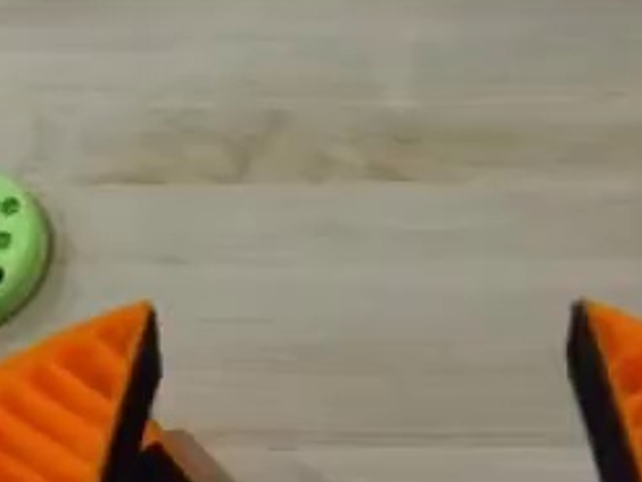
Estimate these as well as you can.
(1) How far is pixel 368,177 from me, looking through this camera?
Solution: 48.2 centimetres
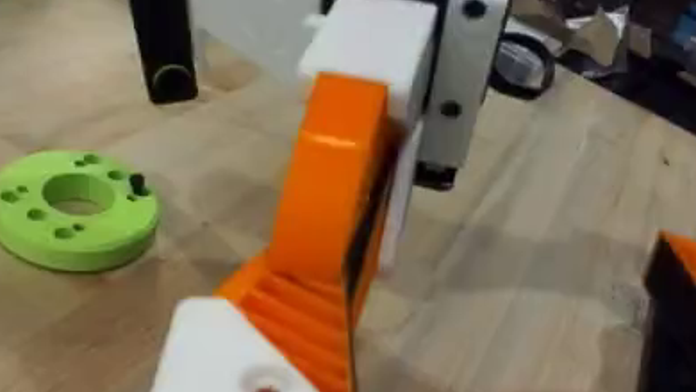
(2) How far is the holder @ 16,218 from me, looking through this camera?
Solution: 33.6 centimetres
